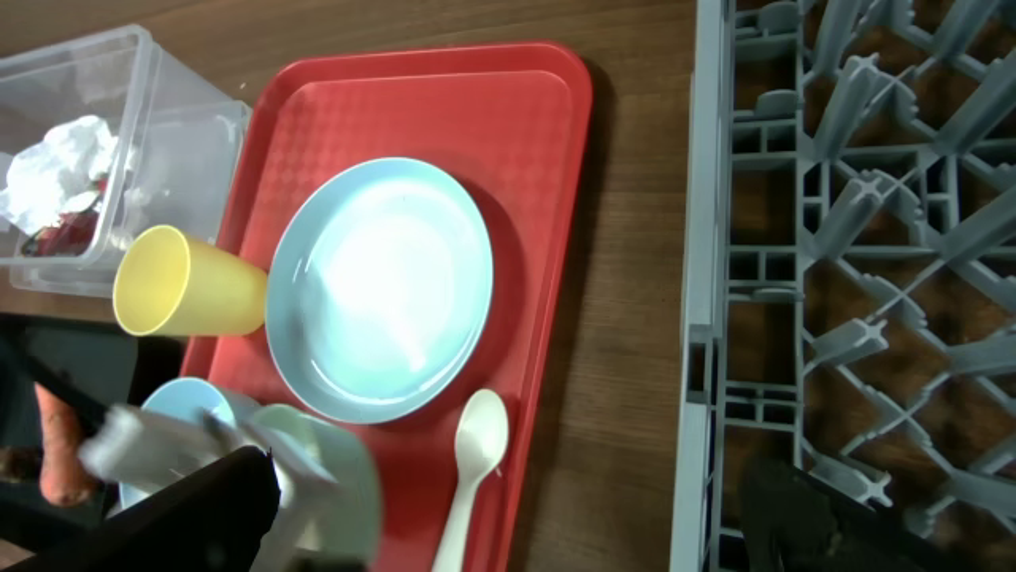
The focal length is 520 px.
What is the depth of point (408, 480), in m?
0.332
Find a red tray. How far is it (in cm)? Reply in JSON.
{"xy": [478, 110], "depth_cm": 37.2}
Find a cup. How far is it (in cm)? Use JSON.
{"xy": [188, 291], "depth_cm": 33.3}
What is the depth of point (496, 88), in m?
0.369
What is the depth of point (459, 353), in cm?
32.8
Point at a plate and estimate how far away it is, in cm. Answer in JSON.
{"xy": [383, 264], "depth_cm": 37.2}
